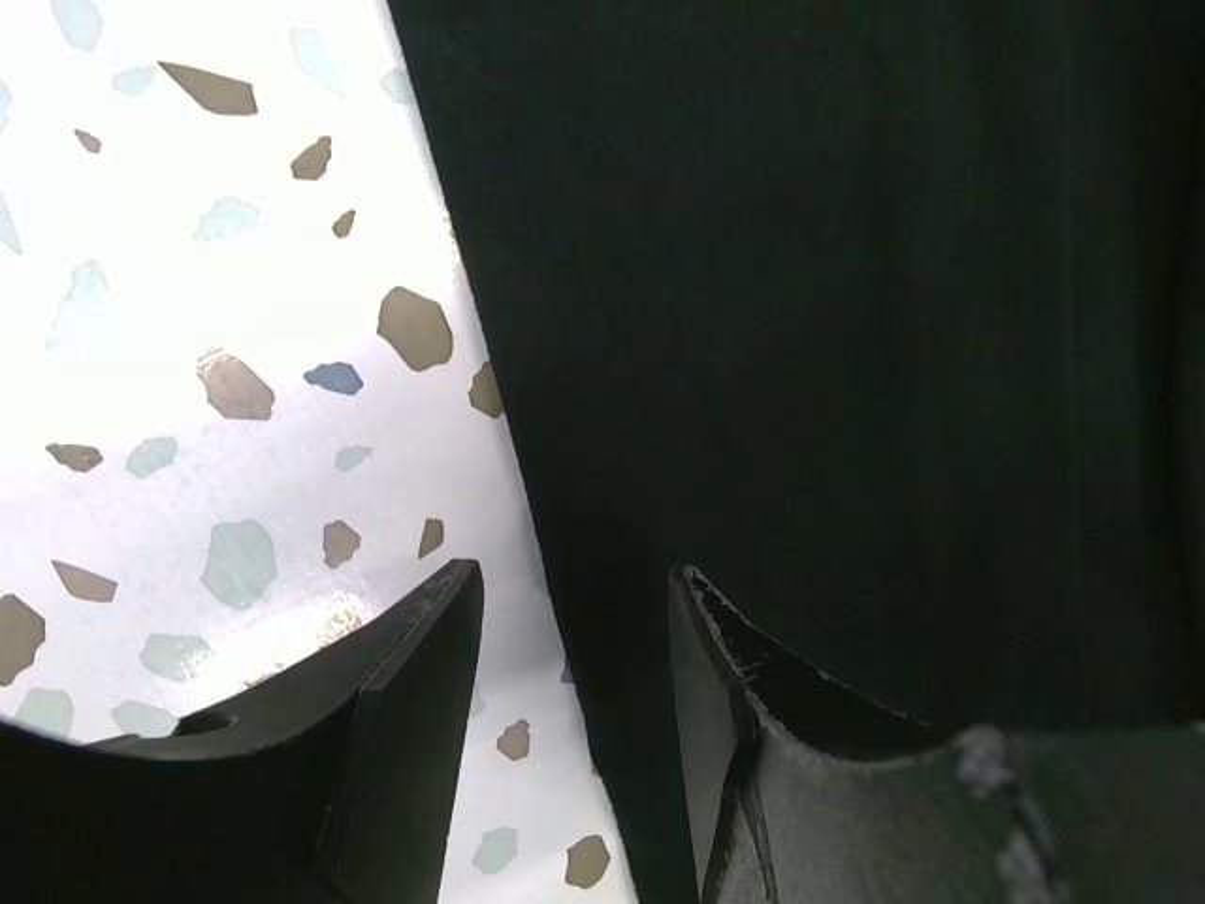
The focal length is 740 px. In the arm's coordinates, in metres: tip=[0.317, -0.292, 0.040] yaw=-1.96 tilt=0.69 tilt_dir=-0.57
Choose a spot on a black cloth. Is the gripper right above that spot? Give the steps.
Black cloth: at (838, 283)
Going straight down, the gripper lands at: (561, 542)
Error right in the picture ≈ 0.066 m
Error up in the picture ≈ 0.061 m
Picture right, in the arm's axes = (cos(yaw), sin(yaw)) = (cos(-1.96), sin(-1.96)) = (-0.379, -0.925)
Picture up, in the arm's axes = (-sin(yaw), cos(yaw)) = (0.925, -0.379)
Move = error right * picture right + error up * picture up = 0.066 * (-0.379, -0.925) + 0.061 * (0.925, -0.379) = (0.031, -0.084) m
Goal = tip + move = (0.317, -0.292) + (0.031, -0.084) = (0.348, -0.376) m
Distance to move = sqrt(0.031^2 + (-0.084)^2) = 0.090 m
Lined up (within 0.02 m)? 0.090 >= 0.02, so no
